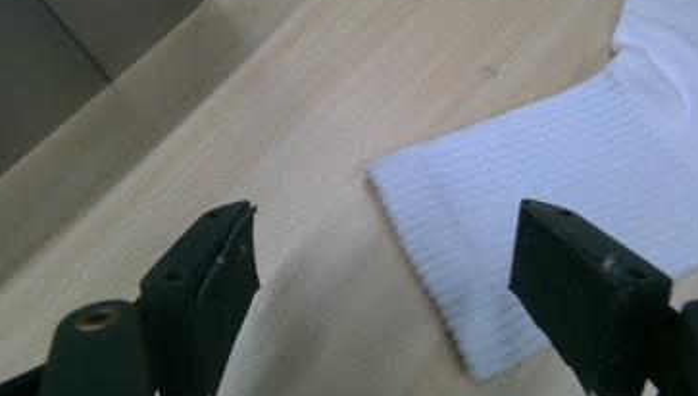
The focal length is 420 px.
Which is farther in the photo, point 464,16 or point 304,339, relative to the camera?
point 464,16

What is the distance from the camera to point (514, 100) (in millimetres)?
155

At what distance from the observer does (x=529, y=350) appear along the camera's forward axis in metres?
0.12

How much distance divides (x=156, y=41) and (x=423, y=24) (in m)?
0.10

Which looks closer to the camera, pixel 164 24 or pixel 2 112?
pixel 2 112

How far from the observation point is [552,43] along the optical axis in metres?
0.16

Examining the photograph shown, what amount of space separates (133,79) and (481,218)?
134 mm

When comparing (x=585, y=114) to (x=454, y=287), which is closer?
(x=454, y=287)

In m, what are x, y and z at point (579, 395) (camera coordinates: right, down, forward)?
(0.067, 0.058, 0.121)

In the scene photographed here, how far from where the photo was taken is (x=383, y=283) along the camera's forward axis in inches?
5.16

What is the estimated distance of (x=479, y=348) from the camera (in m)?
0.12

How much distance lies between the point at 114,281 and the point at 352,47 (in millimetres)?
117

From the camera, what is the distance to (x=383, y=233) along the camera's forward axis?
0.14 metres

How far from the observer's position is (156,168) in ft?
0.46

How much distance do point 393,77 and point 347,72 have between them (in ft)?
0.06

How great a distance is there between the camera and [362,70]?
0.515 ft

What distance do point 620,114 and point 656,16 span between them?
0.171 ft

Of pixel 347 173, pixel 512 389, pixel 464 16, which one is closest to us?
pixel 512 389

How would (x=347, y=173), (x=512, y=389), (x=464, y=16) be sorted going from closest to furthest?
(x=512, y=389) → (x=347, y=173) → (x=464, y=16)

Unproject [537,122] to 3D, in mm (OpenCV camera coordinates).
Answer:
(68, -27, 152)

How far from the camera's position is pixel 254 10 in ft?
0.54

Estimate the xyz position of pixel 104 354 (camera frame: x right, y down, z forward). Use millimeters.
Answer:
(-33, 21, 55)

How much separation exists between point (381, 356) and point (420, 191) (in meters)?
0.05
